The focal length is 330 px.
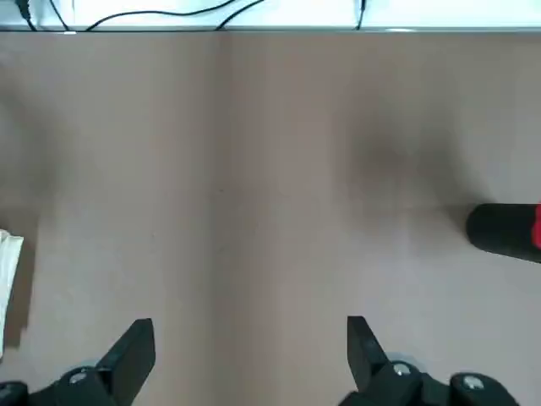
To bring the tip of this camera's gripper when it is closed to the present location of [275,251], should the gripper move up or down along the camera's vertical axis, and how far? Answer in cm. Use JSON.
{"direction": "down", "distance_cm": 3.5}

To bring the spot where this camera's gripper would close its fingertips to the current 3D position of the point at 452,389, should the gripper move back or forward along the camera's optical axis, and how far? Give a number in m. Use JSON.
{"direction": "back", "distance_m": 0.064}

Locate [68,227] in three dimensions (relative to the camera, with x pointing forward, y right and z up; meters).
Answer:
(0.611, -0.383, -0.043)

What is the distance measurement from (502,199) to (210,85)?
61.4 centimetres

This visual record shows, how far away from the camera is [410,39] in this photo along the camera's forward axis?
0.63 meters

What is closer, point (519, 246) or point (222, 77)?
point (519, 246)

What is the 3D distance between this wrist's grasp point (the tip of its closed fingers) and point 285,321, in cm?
50.3

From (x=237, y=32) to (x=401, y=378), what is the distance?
0.66m

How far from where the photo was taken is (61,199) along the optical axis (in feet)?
2.00

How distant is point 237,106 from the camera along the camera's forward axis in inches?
24.51

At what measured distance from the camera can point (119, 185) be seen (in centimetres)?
61.4

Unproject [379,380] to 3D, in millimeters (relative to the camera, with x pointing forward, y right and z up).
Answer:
(93, 31, -50)

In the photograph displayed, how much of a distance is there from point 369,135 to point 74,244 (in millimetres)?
597

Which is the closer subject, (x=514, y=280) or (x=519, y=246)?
(x=519, y=246)

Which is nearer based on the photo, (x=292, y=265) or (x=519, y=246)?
(x=519, y=246)

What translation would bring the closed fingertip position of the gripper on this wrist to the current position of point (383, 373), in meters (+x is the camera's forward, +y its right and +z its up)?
(-0.060, 0.041, 0.005)

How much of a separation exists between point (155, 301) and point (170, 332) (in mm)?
66

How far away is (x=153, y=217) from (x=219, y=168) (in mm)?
155

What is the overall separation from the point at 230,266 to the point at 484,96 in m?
0.60

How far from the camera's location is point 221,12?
0.62 metres

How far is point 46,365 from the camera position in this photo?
0.61 metres

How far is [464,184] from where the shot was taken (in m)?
0.64

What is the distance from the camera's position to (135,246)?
0.61 m

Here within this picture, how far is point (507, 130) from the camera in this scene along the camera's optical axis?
64.1cm

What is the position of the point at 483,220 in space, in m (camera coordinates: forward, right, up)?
(0.591, 0.385, -0.029)
